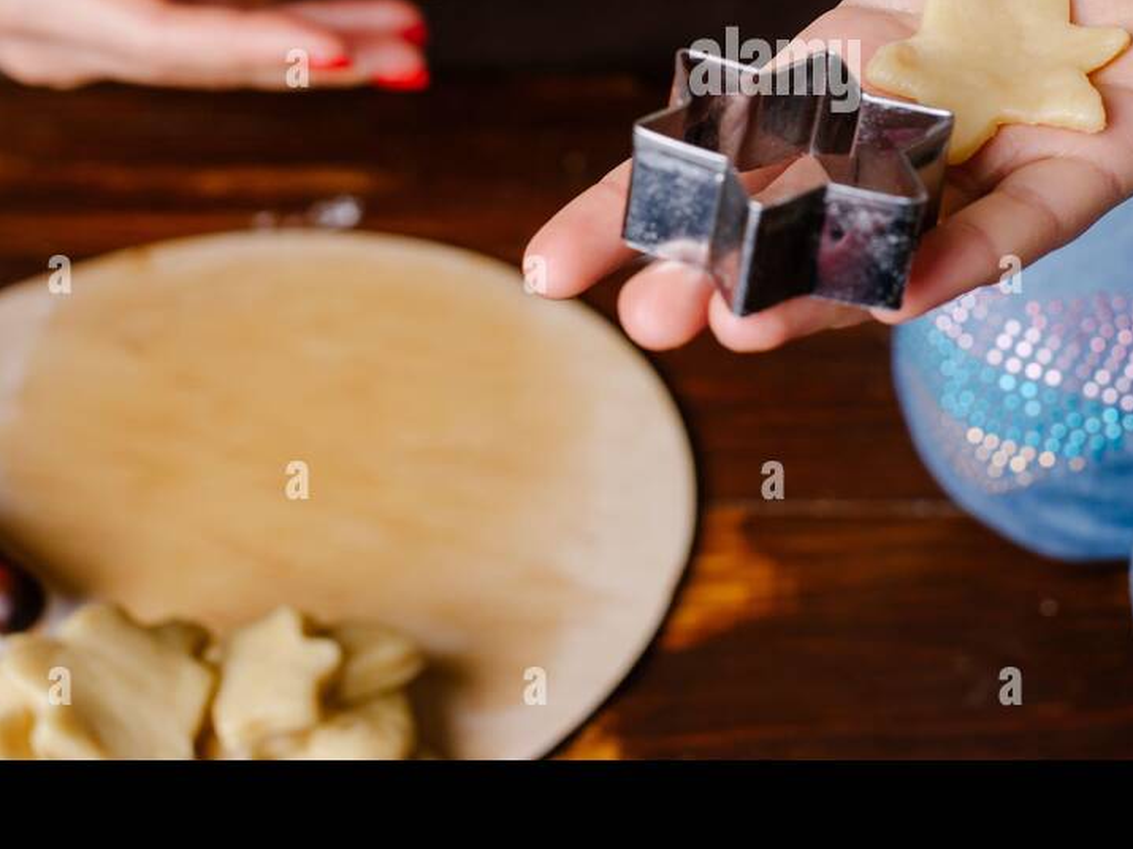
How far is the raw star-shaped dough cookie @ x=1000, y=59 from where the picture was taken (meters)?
About 0.520 m

